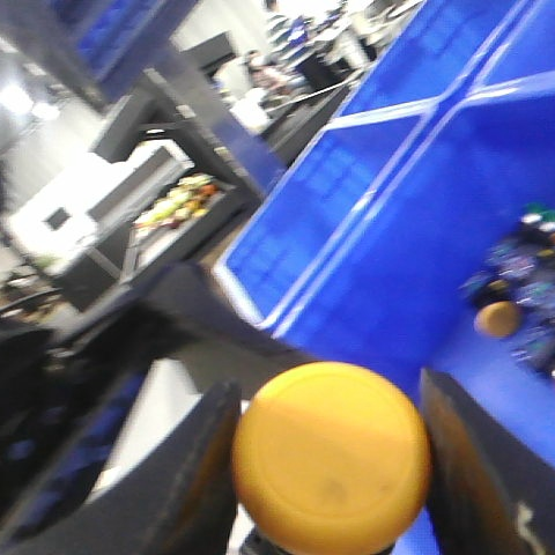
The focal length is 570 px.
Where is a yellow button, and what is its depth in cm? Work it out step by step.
Position in the image: (332, 467)
Edge pixels: (232, 458), (429, 458)
Size in pixels = 429 - 232 = 197 px
True size ≈ 3.5 cm
Depth = focal length × true size / size in pixels = 570 × 3.5 / 197 = 10.1 cm
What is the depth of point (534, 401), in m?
0.487
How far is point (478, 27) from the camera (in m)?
1.062
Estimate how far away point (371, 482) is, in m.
0.099
